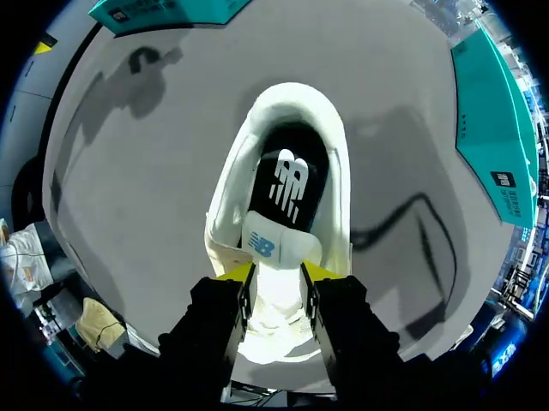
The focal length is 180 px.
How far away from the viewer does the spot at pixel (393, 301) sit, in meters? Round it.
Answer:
0.21 m
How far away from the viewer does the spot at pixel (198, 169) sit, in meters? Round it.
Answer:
0.19 m
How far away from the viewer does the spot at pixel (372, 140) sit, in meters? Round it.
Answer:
0.19 m
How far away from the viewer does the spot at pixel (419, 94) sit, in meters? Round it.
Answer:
0.18 m
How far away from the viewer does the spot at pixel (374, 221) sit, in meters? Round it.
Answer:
0.20 m
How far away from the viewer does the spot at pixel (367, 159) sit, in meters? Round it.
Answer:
0.19 m
